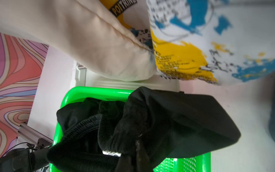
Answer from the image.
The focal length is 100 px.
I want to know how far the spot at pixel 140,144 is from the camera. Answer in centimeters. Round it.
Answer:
8 cm
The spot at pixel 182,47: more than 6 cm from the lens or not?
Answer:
Yes
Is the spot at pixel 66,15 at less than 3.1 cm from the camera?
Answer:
No
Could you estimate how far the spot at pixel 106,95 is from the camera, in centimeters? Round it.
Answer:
26 cm
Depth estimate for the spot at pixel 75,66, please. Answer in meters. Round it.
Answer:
0.39 m
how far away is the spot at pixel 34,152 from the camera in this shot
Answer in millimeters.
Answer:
367 mm
